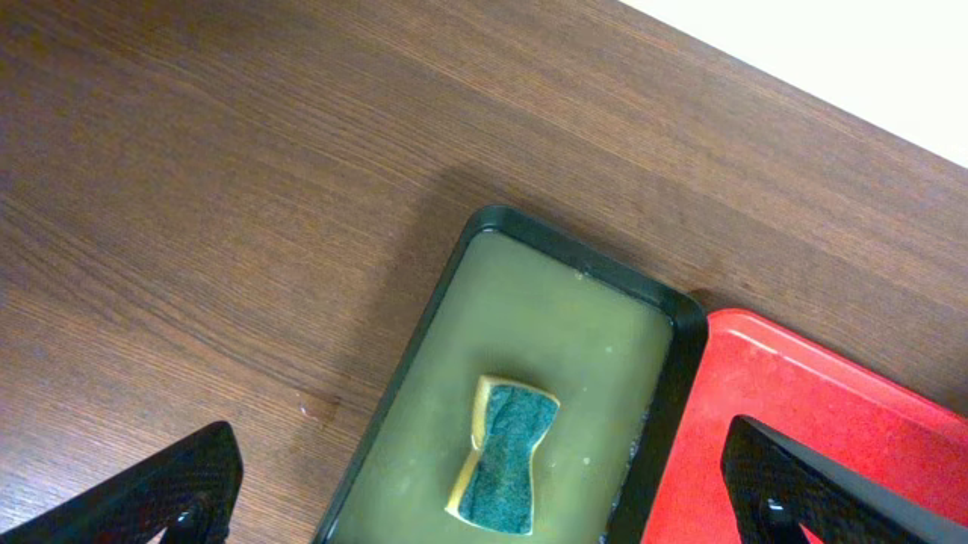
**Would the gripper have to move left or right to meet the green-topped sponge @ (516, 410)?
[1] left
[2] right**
2

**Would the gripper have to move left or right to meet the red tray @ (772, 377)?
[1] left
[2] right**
2

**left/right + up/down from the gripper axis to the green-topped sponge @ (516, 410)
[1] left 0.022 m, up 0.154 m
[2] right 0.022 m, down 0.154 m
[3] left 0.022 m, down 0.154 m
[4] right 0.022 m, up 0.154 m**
2

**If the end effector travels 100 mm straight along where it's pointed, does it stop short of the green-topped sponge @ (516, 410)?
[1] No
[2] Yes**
2

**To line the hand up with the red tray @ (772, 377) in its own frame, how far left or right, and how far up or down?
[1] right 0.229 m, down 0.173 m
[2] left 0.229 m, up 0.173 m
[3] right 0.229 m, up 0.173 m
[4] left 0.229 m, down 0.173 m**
1

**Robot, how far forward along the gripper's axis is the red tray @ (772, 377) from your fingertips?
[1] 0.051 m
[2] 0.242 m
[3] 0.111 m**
2

